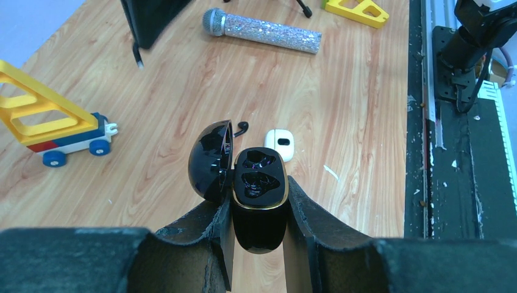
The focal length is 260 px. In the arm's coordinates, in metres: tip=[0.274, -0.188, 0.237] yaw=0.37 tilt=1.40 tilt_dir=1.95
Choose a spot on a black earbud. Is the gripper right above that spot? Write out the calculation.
Black earbud: pixel (242, 124)
Where the gripper would land: (260, 179)
Gap right in the image ≈ -0.037 m
Gap up in the image ≈ 0.185 m
Image right, in the arm's axes = (cos(yaw), sin(yaw)) = (cos(0.37), sin(0.37)) = (0.932, 0.362)
Image up, in the arm's axes = (-sin(yaw), cos(yaw)) = (-0.362, 0.932)
Move = gap right × image right + gap up × image up = -0.037 × (0.932, 0.362) + 0.185 × (-0.362, 0.932) = (-0.101, 0.159) m
Goal = tip + move = (0.274, -0.188) + (-0.101, 0.159) = (0.173, -0.029) m
Length of the move = √((-0.101)² + 0.159²) = 0.188 m
Lined up (within 0.02 m)? 0.188 ≥ 0.02, so no
